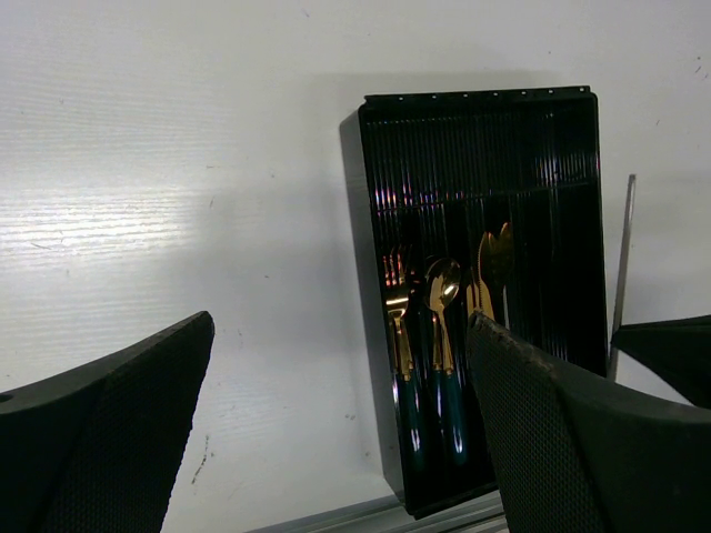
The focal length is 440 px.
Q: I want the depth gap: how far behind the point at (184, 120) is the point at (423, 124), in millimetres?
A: 51 millimeters
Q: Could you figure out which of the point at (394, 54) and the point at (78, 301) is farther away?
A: the point at (394, 54)
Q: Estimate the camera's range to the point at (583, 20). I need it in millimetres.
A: 414 millimeters
